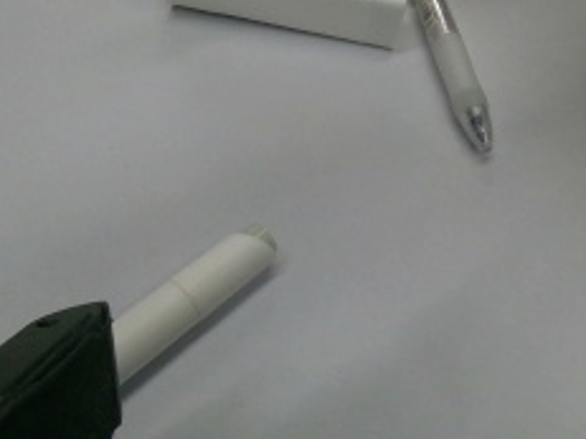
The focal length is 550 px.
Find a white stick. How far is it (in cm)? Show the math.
Location: (194, 293)
Endpoints: (170, 277), (204, 321)
Span in pixels = √((204 - 170)² + (321 - 277)²) = 56 px
Real span ≈ 1.3 cm
Distance = focal length × real span / span in pixels = 550 × 1.3 / 56 = 12.8 cm
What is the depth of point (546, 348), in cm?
14.5
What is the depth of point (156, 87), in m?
0.186
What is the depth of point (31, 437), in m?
0.064
